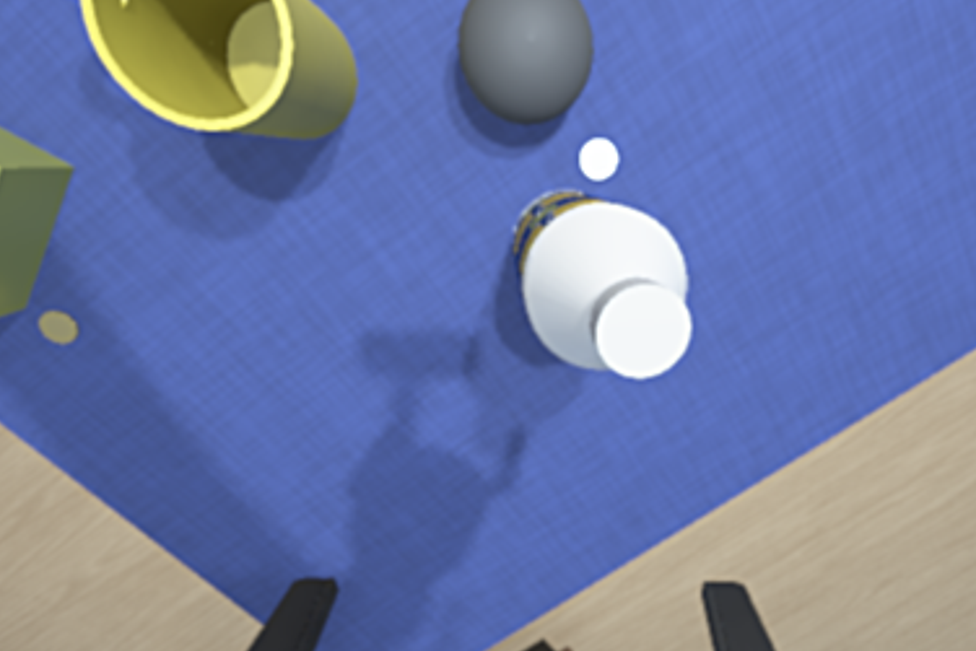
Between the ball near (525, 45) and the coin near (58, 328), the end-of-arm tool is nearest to the ball.
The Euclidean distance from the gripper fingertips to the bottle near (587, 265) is 12.4 cm.
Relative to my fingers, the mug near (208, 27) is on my left.
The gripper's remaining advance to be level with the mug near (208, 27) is 24.2 cm.
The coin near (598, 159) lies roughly 28.5 cm from the fingertips.
